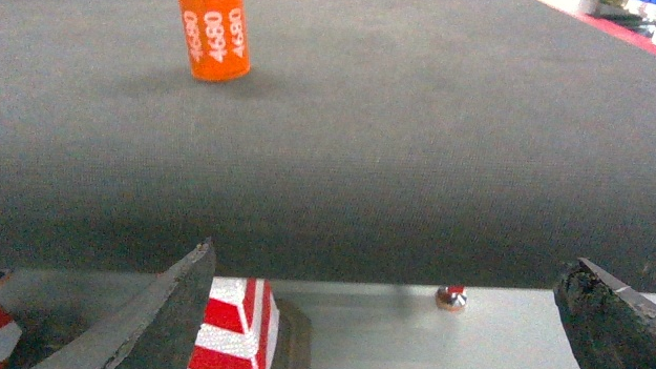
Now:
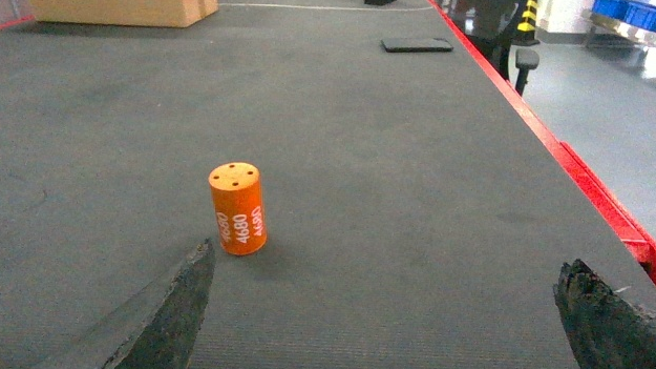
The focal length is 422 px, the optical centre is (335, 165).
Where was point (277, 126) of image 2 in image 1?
[269, 7]
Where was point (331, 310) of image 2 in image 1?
[332, 118]
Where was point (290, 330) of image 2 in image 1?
[277, 133]
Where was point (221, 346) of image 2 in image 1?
[183, 148]
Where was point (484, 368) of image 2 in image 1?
[545, 170]
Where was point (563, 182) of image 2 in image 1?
[609, 40]
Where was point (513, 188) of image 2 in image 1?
[551, 44]
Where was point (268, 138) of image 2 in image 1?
[258, 12]
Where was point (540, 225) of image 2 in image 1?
[590, 65]
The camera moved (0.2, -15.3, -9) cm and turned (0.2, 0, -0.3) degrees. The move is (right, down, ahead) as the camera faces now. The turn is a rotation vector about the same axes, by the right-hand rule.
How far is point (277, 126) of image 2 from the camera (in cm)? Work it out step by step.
Same point in image 1: (269, 7)
Lens distortion: small
Corrected for the turn = (269, 7) rotated by (-0.2, 0, 0.3) degrees = (270, 8)
Parallax in y = 8 − 126 = -118 px
Pixels from centre = 8 − 165 = -157 px
Depth = (focal length × move down − pixels from centre × move ahead) ÷ parallax = (422 × (-15.3) − (-157) × (-9)) ÷ (-118) = (-6456.6 − 1413) ÷ (-118) = -7869.6 ÷ (-118) = 66.7 cm
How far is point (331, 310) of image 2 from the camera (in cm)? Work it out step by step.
Same point in image 1: (332, 118)
Lens distortion: small
Corrected for the turn = (332, 118) rotated by (-0.2, 0, 0.3) degrees = (332, 119)
Parallax in y = 119 − 310 = -191 px
Pixels from centre = 119 − 165 = -46 px
Depth = (focal length × move down − pixels from centre × move ahead) ÷ parallax = (422 × (-15.3) − (-46) × (-9)) ÷ (-191) = (-6456.6 − 414) ÷ (-191) = -6870.6 ÷ (-191) = 36.0 cm
